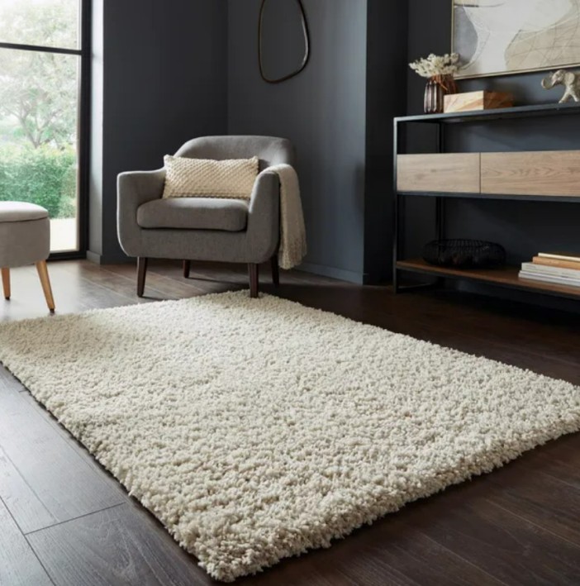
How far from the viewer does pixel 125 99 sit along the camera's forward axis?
4.51 meters

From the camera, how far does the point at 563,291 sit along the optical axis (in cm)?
274

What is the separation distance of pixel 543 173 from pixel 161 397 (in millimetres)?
1793

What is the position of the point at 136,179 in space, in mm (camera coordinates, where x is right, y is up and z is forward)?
(-752, 556, 3412)

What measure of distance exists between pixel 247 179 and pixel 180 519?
256cm

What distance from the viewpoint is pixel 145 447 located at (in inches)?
61.4

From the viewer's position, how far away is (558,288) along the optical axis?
278 cm

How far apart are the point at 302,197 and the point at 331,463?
116 inches

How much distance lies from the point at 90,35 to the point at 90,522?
13.0 ft

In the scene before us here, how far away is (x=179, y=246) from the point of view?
3324mm

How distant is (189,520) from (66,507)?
0.27m

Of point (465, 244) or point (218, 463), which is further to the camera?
point (465, 244)

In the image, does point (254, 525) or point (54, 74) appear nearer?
point (254, 525)

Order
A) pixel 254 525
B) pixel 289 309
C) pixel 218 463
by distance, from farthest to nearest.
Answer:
pixel 289 309, pixel 218 463, pixel 254 525

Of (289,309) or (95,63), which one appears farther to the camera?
(95,63)

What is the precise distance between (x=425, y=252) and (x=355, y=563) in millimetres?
2367

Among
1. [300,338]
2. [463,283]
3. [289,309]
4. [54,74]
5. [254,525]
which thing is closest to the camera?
[254,525]

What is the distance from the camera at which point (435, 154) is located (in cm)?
322

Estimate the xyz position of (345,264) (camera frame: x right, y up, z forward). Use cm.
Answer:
(32, 16, 396)

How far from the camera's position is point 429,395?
6.28 feet

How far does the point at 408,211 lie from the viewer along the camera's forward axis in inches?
153

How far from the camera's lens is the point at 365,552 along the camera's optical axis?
3.91ft

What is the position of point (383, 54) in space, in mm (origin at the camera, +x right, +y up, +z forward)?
(501, 1270, 3711)
